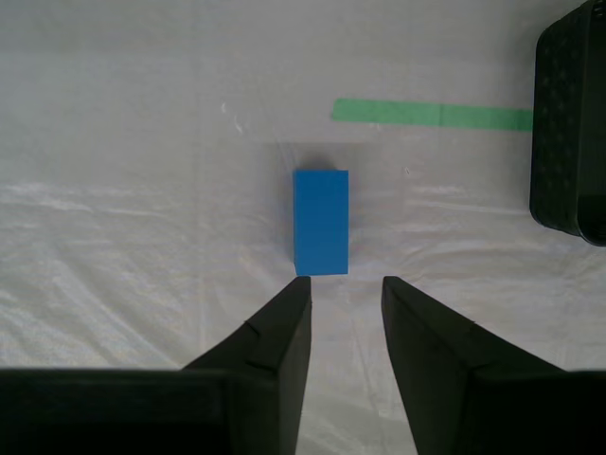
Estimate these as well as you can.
Seen from the camera, the point at (47, 151) lies at a depth of 0.288 m.
Seen from the camera, the point at (222, 272) lies at a depth of 0.313 m.
Seen from the camera, the point at (298, 329) lies at a depth of 0.072 m.
Seen from the camera, the point at (26, 191) lies at a depth of 0.291 m.
Seen from the camera, the point at (206, 63) lies at a depth of 0.289 m.
Seen from the camera, the point at (384, 118) lies at a depth of 0.308 m.
The distance between the lens and the point at (150, 215) is 0.302 m.
The point at (206, 63) and the point at (150, 215) are 0.129 m apart.
